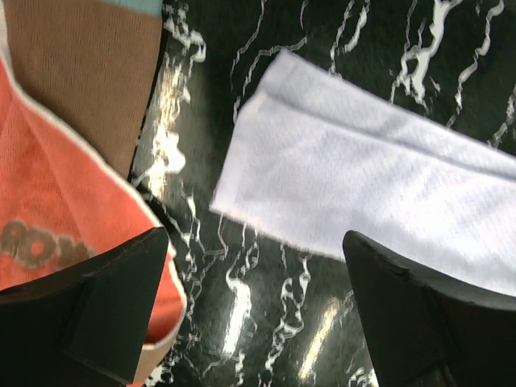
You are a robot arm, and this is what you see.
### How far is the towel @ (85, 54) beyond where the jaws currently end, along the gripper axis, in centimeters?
about 10.3 cm

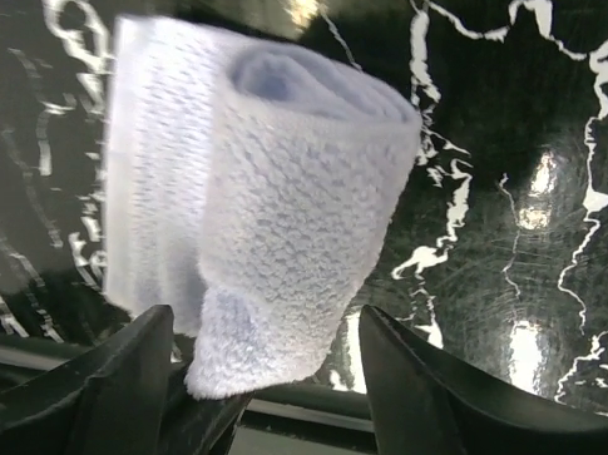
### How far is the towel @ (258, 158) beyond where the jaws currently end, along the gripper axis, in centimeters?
about 2.8 cm

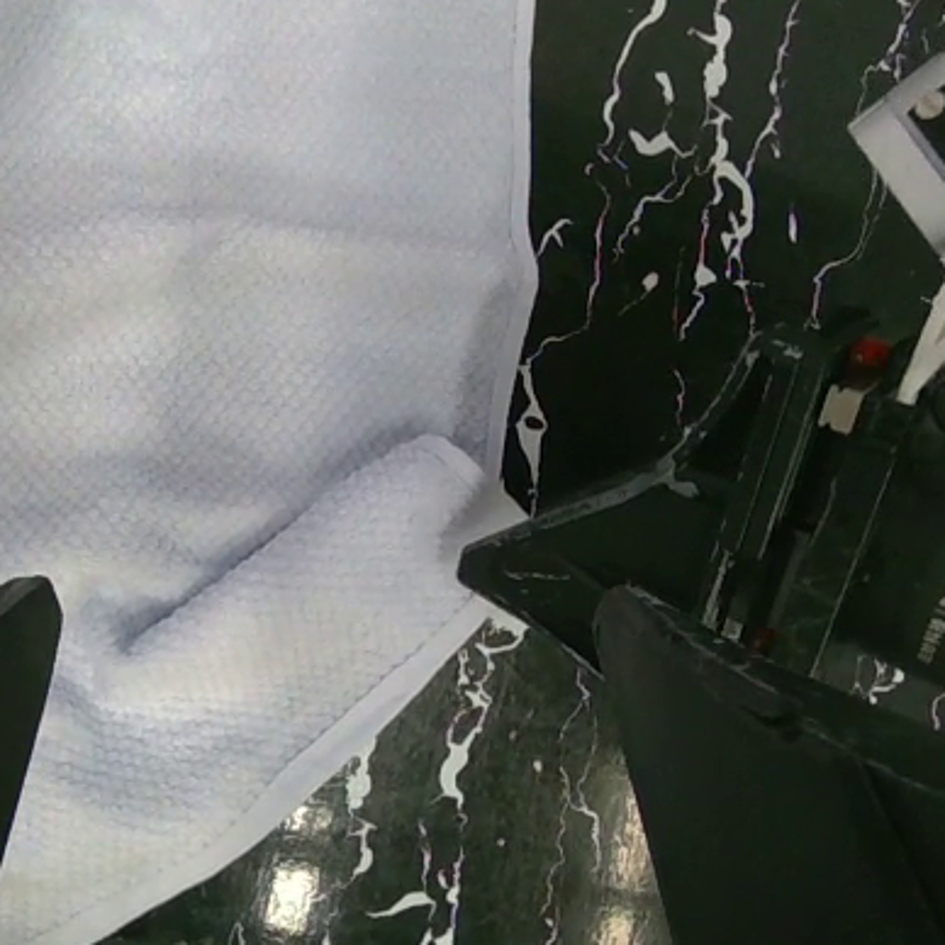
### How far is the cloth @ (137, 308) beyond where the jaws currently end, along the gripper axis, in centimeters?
about 15.4 cm

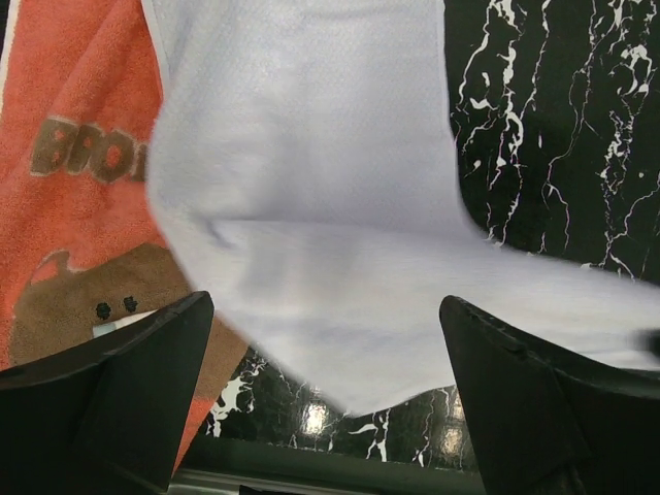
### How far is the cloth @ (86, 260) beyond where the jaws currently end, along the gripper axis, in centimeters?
about 8.2 cm

